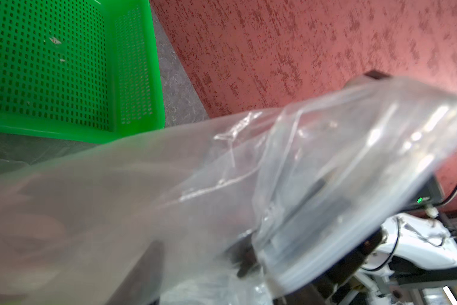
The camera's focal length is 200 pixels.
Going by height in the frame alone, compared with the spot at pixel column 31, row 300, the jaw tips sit higher.
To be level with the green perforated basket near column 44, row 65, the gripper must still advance 0.260 m.
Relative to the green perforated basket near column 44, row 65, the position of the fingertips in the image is lower.
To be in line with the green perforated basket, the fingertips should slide 0.263 m to the left.
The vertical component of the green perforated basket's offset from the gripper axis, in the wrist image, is 0.037 m up.
